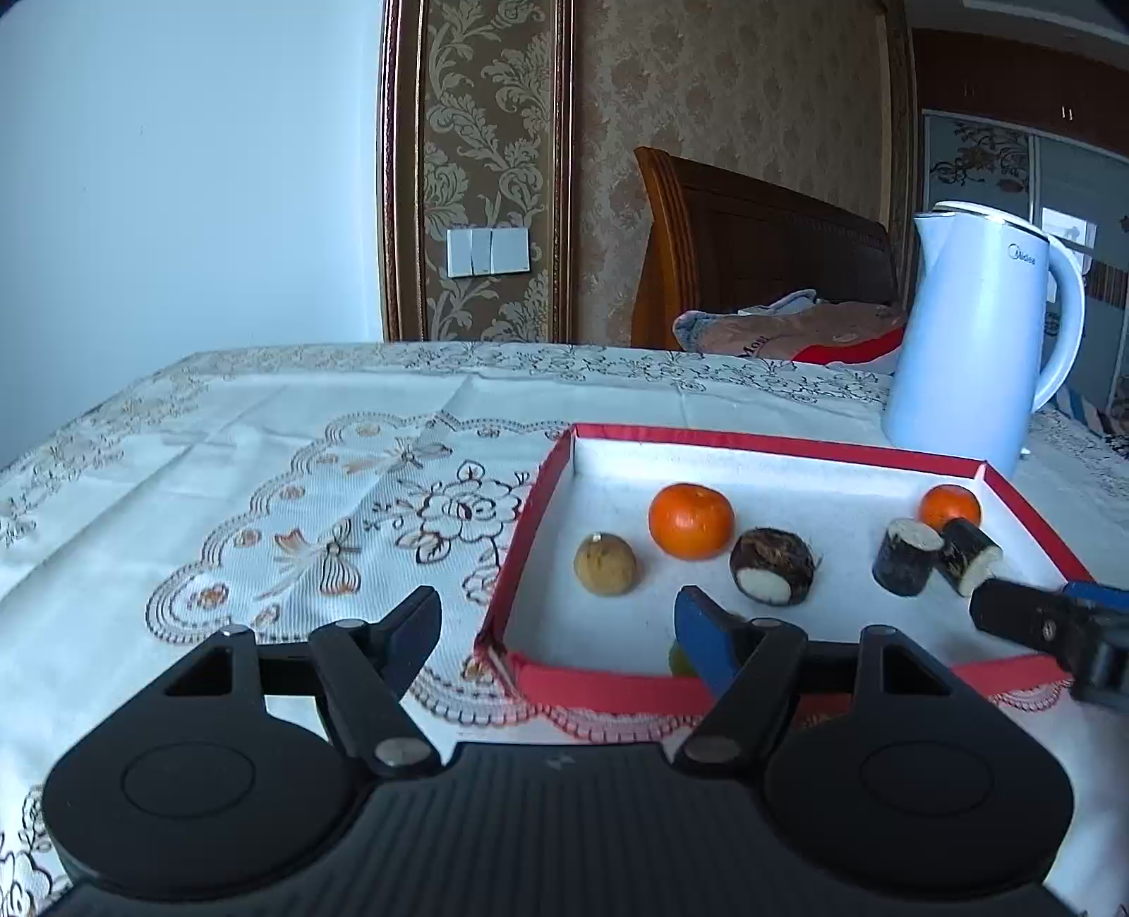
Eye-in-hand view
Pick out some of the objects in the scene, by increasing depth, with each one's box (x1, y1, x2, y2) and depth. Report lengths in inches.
1. dark yam piece: [937, 518, 1003, 597], 8.3 in
2. red and white box: [476, 424, 1091, 716], 8.4 in
3. dark yam piece: [872, 518, 943, 597], 8.5 in
4. dark yam piece: [730, 528, 816, 607], 8.8 in
5. brown round potato: [574, 533, 638, 597], 8.9 in
6. light blue electric kettle: [883, 202, 1085, 475], 13.2 in
7. white light switch: [447, 229, 473, 278], 34.9 in
8. white light switch: [471, 229, 492, 276], 36.1 in
9. white light switch: [489, 227, 530, 274], 37.7 in
10. wooden bed: [632, 147, 898, 350], 48.4 in

